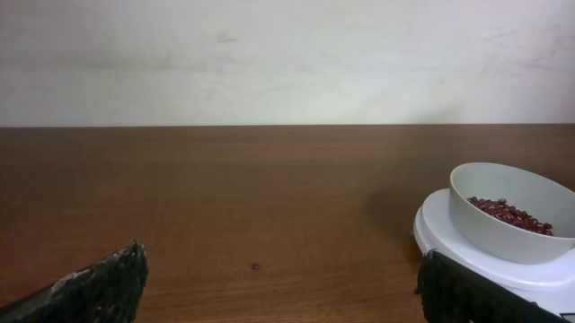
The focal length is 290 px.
**left/right + up/down from the gripper axis to the white scale at (542, 282)**
right: 0.224 m, down: 0.134 m

**Is the bowl at (488, 180) sitting left or right of the fingertips?**
right

**tcp to the white scale at (542, 282) along the approach axis, how far**
about 0.111 m

**After a 0.4 m push forward along its pointing axis, is the end effector still shy of the bowl at (488, 180)? Write 1 for yes and 0 for no.**
0

